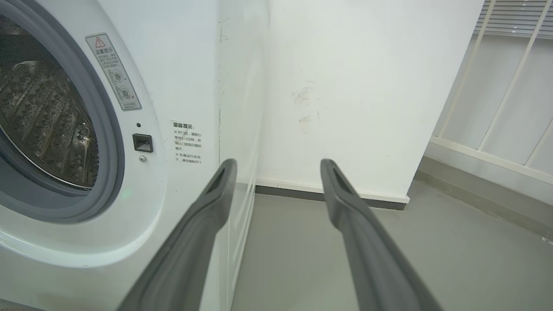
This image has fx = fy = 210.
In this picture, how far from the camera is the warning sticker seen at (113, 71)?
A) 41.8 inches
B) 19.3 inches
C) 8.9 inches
C)
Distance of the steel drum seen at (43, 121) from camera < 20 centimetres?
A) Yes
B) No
B)
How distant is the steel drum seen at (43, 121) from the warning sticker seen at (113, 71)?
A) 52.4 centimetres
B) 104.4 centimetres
A)
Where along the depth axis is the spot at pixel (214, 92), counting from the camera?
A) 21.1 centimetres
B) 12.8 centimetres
A)
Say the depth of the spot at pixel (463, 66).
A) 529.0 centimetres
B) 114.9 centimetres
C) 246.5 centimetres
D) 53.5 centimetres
B)
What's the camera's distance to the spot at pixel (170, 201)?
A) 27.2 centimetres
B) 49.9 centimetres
A)
